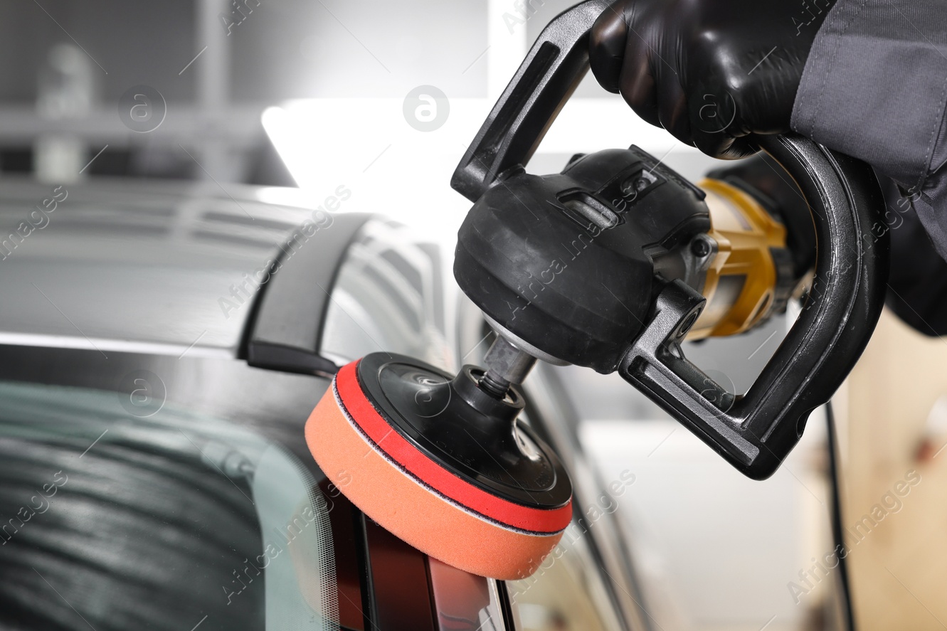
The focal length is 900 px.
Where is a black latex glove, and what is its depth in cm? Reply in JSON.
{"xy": [711, 48], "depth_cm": 47.3}
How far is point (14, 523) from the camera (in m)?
0.487
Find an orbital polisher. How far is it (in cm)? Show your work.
Pixel: (606, 315)
Opposite edges: (333, 479), (856, 160)
Span in the image = √((856 − 333)² + (479 − 160)²) = 613 px
Real span ≈ 31.6 cm
Depth = focal length × real span ÷ span in the image = 900 × 31.6 ÷ 613 = 46.4 cm
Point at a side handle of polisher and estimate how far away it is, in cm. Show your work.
Pixel: (676, 304)
Opposite edges: (523, 65), (837, 385)
Span in the image = √((837 − 523)² + (385 − 65)²) = 448 px
Real span ≈ 23.0 cm
Depth = focal length × real span ÷ span in the image = 900 × 23.0 ÷ 448 = 46.2 cm
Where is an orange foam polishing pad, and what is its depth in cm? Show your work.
Pixel: (425, 490)
Opposite edges: (311, 415), (538, 565)
Span in the image = √((538 − 311)² + (565 − 415)²) = 272 px
Real span ≈ 14.0 cm
Depth = focal length × real span ÷ span in the image = 900 × 14.0 ÷ 272 = 46.3 cm
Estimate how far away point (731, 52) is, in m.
0.473
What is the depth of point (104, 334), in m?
0.556
